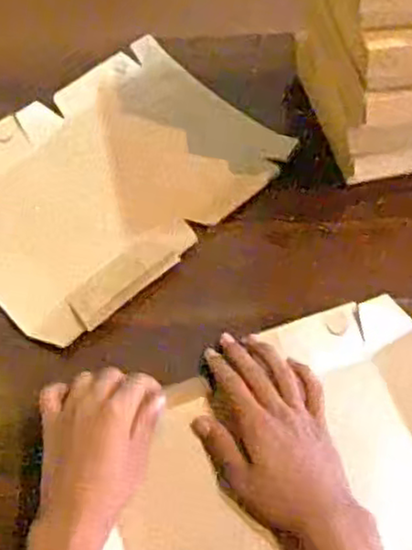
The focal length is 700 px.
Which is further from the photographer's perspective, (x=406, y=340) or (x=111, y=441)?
(x=406, y=340)

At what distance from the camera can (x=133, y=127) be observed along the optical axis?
740 millimetres

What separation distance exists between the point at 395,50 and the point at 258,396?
0.280m

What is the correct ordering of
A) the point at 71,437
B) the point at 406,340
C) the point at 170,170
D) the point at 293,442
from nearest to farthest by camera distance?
1. the point at 71,437
2. the point at 293,442
3. the point at 406,340
4. the point at 170,170

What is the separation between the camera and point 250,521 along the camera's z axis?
537 millimetres

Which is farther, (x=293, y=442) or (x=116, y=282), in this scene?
(x=116, y=282)

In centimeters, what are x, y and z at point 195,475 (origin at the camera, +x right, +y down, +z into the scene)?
(-0.9, 16.1, 55.4)

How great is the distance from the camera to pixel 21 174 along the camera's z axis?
2.298 feet

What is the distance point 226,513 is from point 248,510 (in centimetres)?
1.8

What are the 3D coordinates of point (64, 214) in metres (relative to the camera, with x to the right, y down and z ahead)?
(-0.137, -0.058, 0.680)

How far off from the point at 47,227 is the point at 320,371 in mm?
287

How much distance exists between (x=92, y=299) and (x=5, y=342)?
0.277 feet

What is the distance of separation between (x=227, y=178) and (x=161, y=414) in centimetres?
25.1

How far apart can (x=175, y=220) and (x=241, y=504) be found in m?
0.265

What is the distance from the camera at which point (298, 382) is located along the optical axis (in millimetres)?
573

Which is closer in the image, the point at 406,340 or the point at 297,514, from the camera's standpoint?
the point at 297,514

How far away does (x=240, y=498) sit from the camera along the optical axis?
0.545 metres

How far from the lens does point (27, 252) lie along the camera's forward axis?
2.137 ft

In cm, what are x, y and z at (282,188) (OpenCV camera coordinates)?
(7.5, -8.4, 69.7)

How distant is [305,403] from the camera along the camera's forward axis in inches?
22.01

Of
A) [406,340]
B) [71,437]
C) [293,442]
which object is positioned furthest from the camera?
[406,340]

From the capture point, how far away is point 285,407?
1.819 feet

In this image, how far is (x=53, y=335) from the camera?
1.993ft
